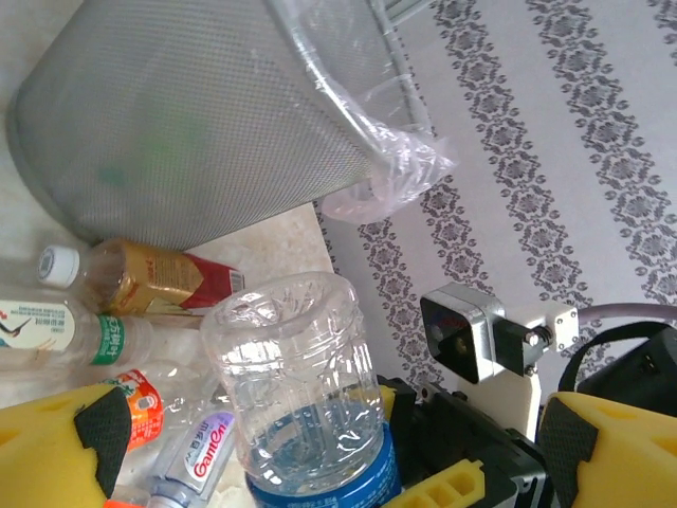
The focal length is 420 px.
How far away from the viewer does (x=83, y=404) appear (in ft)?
0.26

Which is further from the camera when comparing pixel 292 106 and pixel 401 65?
pixel 401 65

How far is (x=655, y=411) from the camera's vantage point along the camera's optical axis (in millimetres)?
200

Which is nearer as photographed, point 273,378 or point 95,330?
point 273,378

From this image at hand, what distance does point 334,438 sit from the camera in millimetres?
158

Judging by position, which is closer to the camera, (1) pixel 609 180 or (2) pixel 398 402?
(2) pixel 398 402

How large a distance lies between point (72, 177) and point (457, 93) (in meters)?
0.62

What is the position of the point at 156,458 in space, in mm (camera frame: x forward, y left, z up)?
(362, 154, -176)

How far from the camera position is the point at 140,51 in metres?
0.25

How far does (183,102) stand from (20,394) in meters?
0.24

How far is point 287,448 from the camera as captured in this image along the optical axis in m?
0.16

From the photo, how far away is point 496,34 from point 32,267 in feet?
2.39

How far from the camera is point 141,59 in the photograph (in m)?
0.25

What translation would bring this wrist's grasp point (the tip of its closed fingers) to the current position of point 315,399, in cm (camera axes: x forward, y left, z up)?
(6.0, 0.7, -1.8)

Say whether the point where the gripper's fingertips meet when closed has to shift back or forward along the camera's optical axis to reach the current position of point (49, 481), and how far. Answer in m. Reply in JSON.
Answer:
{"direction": "back", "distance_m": 0.024}

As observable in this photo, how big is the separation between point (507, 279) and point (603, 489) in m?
0.66

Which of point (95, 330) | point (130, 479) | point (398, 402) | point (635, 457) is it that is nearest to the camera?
point (635, 457)

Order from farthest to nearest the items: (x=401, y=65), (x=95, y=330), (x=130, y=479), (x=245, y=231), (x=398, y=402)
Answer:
(x=245, y=231), (x=401, y=65), (x=130, y=479), (x=95, y=330), (x=398, y=402)

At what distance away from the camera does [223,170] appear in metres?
0.29

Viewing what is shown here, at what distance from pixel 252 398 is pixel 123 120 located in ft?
0.72

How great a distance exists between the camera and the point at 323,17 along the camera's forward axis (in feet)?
1.38

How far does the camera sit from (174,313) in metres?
0.37

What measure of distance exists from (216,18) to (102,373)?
269 millimetres

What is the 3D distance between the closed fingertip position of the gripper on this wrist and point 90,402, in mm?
50

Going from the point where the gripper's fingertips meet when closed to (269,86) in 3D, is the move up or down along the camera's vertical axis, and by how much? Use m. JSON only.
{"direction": "up", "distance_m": 0.131}

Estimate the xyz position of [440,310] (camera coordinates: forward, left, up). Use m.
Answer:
(0.216, -0.057, -0.027)

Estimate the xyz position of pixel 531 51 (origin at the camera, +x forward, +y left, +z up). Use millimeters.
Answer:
(658, -320, 329)
